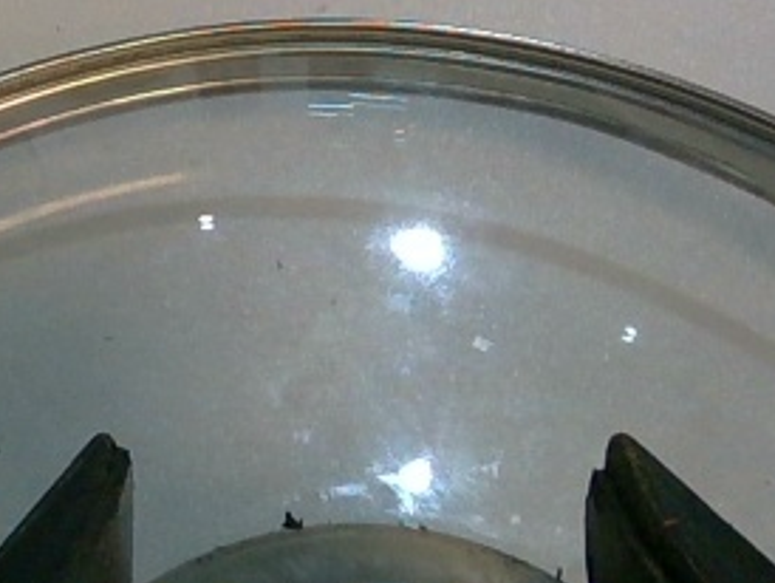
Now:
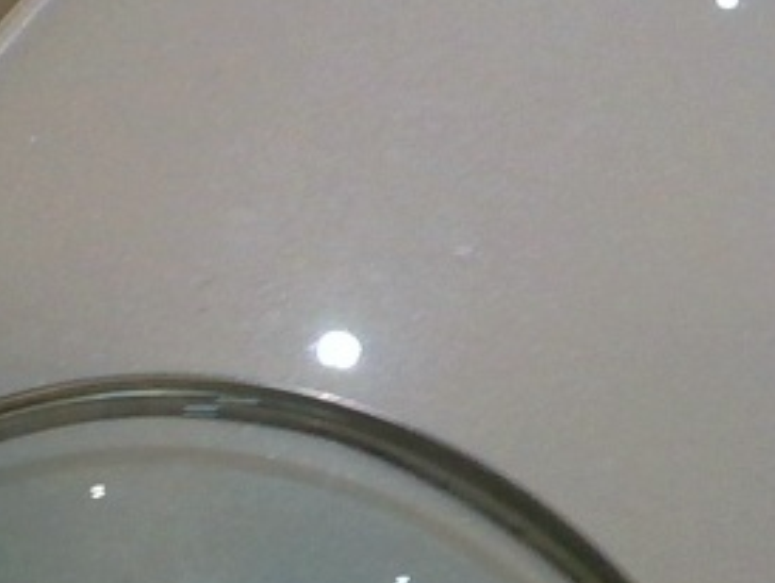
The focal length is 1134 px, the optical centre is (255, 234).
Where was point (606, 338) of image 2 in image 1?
out of view
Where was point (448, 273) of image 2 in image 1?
out of view
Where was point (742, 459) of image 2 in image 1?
out of view
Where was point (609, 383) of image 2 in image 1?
out of view
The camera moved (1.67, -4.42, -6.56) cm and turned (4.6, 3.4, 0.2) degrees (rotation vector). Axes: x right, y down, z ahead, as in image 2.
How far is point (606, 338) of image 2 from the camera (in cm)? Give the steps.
In image 1: out of view, so can't triangulate
Depth by eye ~ 28.8 cm
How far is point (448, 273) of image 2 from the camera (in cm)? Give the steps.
In image 1: out of view, so can't triangulate
Depth by eye ~ 29.8 cm
